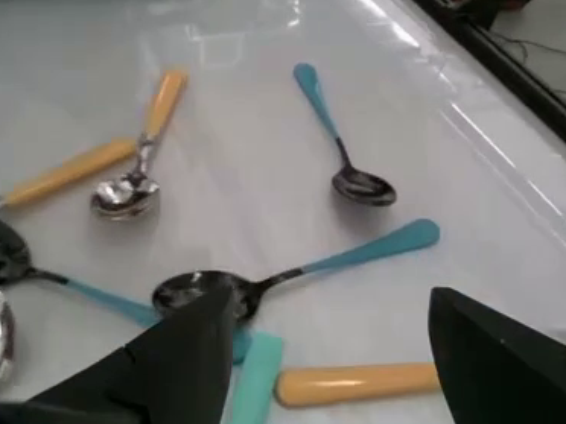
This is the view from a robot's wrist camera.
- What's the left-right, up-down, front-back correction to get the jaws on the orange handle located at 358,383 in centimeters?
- Right: 2.8 cm; down: 12.0 cm; forward: 12.6 cm
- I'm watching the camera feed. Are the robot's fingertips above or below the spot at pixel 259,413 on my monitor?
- Above
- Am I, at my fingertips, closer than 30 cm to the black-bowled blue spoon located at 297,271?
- Yes
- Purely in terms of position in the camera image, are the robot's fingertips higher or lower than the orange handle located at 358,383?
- Higher
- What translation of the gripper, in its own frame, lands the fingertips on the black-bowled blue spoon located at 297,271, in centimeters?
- Left: 0.5 cm; down: 8.1 cm; forward: 18.4 cm
